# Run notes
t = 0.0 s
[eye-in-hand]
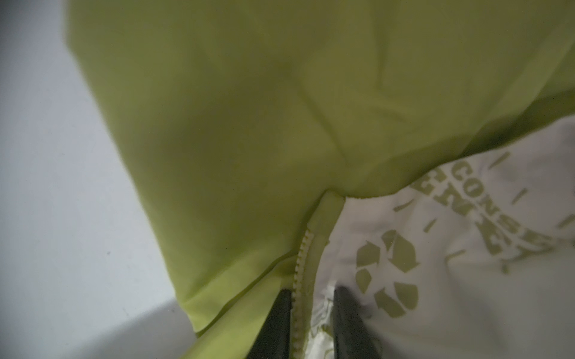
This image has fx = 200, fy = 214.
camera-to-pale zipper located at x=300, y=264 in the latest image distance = 9 cm.
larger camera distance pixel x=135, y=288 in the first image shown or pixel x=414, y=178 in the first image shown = Pixel x=135, y=288 in the first image shown.
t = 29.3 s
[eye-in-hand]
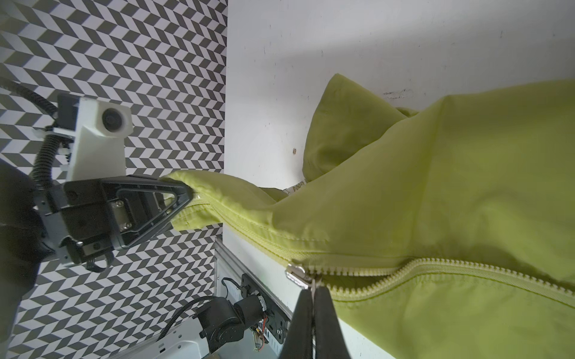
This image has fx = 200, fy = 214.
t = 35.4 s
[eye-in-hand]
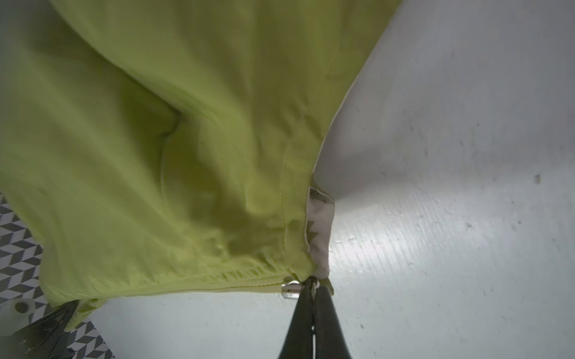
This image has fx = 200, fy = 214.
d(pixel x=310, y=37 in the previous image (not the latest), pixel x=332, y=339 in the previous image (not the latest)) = 43 cm.
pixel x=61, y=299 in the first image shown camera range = 13 cm.
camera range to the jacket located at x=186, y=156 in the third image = 13 cm.
